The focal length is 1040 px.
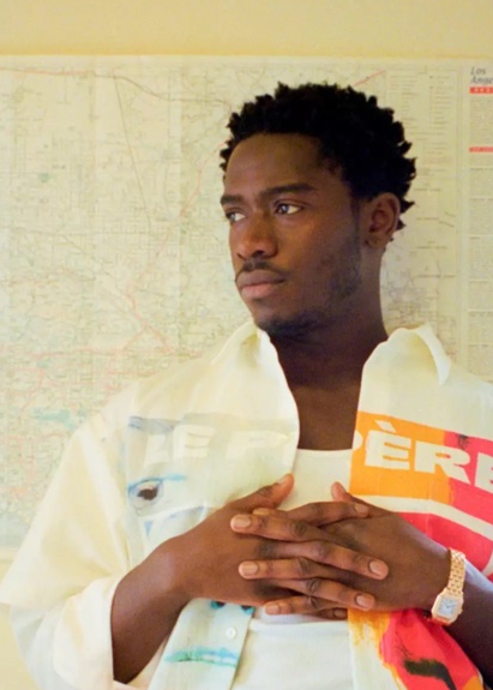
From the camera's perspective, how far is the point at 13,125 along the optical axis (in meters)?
1.98

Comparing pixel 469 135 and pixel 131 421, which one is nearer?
pixel 131 421

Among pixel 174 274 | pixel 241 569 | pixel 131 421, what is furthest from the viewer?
pixel 174 274

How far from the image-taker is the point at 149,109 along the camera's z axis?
198 centimetres

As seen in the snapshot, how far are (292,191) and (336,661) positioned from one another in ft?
2.27

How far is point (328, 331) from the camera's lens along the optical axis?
1.63m

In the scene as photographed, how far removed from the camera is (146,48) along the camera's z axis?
2.01 m

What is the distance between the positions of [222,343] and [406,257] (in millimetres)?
426

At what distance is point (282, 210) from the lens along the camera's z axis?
1.60m

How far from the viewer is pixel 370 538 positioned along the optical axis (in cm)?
136

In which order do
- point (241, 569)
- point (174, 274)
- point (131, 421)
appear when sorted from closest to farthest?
point (241, 569), point (131, 421), point (174, 274)

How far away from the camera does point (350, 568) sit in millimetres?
1330

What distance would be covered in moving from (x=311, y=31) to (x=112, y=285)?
0.60m

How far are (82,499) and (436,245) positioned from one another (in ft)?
2.72

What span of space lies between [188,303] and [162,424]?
1.35 feet

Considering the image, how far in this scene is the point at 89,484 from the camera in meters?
1.59

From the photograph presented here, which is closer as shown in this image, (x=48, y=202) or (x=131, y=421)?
(x=131, y=421)

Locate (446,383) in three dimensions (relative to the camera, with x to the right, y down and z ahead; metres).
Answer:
(0.30, 0.06, 1.60)

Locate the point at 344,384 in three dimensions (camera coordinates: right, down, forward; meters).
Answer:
(0.15, 0.06, 1.63)

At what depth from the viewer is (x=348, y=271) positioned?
1.62 meters

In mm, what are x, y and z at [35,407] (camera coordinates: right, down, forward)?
(-392, 116, 1919)

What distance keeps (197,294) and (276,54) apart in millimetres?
471
